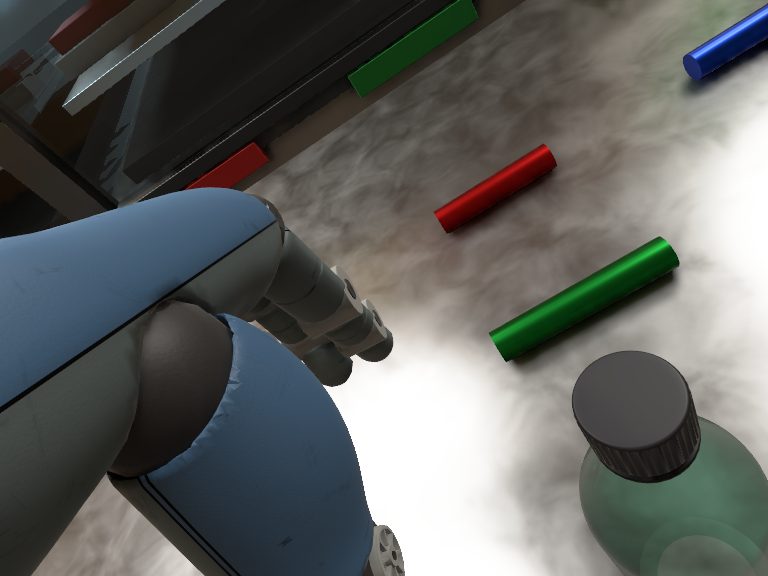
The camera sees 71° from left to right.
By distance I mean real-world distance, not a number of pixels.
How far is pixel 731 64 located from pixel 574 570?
486 millimetres

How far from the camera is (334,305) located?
24.7cm

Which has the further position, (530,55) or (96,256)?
(530,55)

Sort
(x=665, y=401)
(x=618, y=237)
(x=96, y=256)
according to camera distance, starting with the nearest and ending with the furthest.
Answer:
(x=96, y=256)
(x=665, y=401)
(x=618, y=237)

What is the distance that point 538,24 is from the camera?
753 millimetres

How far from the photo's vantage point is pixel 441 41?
3.329 ft

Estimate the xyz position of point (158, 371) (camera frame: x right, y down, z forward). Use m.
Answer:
(-0.043, 0.016, 0.105)

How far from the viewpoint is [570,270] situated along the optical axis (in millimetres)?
472

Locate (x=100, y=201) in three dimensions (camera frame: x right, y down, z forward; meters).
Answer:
(-0.556, -0.170, 1.066)

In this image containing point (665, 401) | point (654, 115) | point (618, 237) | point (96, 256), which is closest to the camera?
point (96, 256)

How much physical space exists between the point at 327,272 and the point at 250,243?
0.076 metres

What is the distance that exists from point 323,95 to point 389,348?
0.833 m

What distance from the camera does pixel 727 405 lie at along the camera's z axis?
0.347 meters

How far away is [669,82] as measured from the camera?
553 mm

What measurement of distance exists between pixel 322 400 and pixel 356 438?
363 millimetres

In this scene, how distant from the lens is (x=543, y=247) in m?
0.503

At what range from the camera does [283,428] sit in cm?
11.7

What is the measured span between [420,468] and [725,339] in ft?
0.781

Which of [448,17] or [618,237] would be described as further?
[448,17]

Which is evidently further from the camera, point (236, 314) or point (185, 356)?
point (236, 314)

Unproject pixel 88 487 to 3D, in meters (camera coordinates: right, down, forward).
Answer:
(-0.049, 0.033, 0.090)

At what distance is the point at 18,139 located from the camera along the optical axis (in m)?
0.951

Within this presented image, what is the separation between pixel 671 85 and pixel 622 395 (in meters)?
0.508
